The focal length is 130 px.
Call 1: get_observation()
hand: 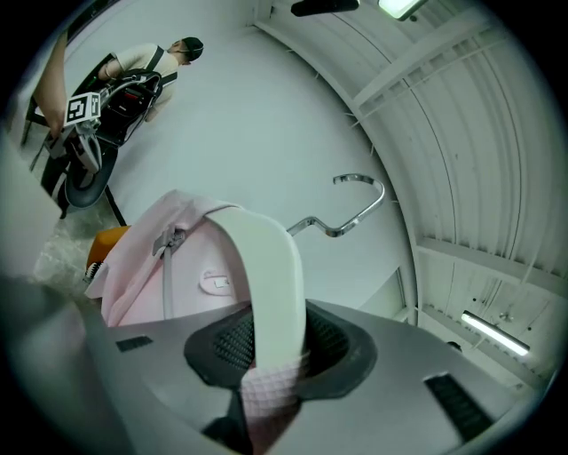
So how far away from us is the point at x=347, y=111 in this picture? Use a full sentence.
The point at x=347, y=111 appears at a camera distance of 1055 millimetres.
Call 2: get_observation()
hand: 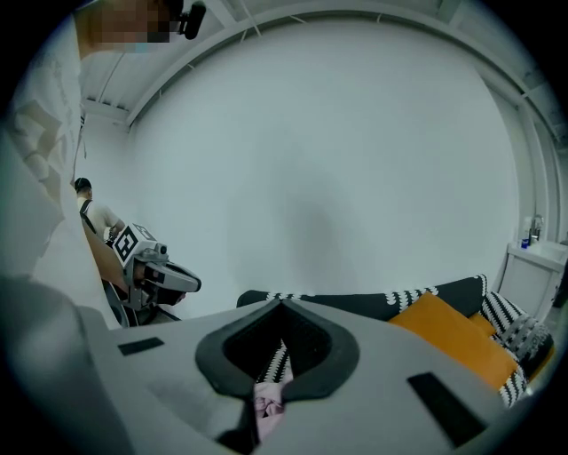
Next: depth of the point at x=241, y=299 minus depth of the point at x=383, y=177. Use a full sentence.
The point at x=241, y=299 sits deeper in the scene than the point at x=383, y=177, by 146 millimetres.
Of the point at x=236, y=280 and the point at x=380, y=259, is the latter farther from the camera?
No.
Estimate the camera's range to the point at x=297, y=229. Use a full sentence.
Seen from the camera, the point at x=297, y=229 lies at a depth of 615 millimetres.
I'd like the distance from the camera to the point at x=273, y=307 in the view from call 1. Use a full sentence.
Relative to the camera, the point at x=273, y=307 in the view from call 1 sits at a depth of 85 millimetres.
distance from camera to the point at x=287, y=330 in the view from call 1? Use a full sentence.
The distance between the lens and the point at x=287, y=330 in the view from call 1 is 75 millimetres.
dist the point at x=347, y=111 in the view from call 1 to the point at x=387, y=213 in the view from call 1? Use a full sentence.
Going straight from the point at x=347, y=111 in the view from call 1 to the point at x=387, y=213 in the view from call 1 covers 1217 millimetres.
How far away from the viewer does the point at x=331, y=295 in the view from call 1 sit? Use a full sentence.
The depth at the point at x=331, y=295 in the view from call 1 is 1423 millimetres.
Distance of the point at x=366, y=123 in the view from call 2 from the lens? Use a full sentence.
The point at x=366, y=123 in the view from call 2 sits 484 millimetres from the camera.
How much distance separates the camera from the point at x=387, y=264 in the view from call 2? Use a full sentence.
From where the picture was taken, the point at x=387, y=264 in the view from call 2 is about 514 millimetres away.
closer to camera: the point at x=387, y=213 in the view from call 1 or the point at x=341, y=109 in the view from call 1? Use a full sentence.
When the point at x=387, y=213 in the view from call 1 and the point at x=341, y=109 in the view from call 1 are compared by distance to the camera, the closer is the point at x=341, y=109 in the view from call 1.
